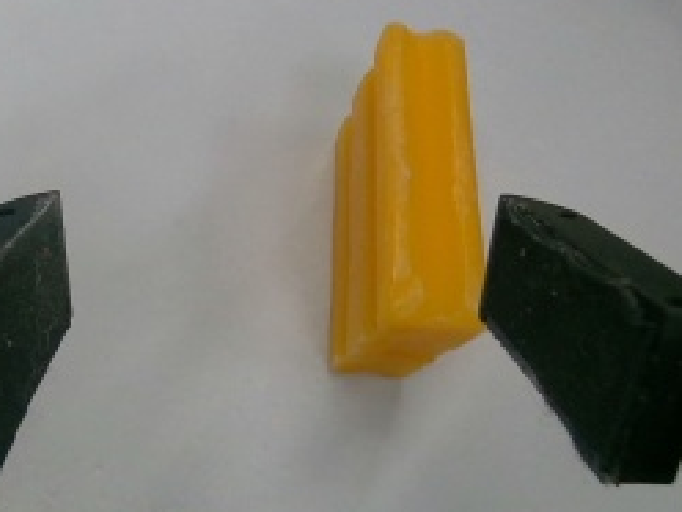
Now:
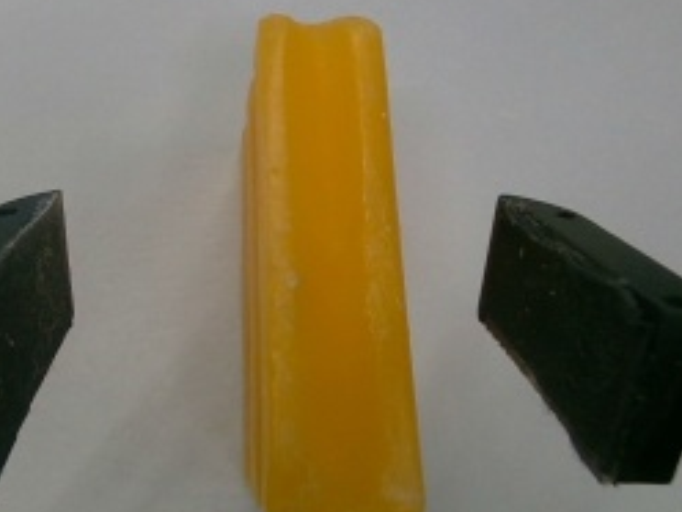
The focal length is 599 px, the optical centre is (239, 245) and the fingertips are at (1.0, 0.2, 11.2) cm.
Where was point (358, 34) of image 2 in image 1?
[451, 45]
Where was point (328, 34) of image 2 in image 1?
[430, 43]
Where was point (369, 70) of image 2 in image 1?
[458, 75]
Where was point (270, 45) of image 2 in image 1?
[391, 45]
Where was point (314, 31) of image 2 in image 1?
[421, 40]
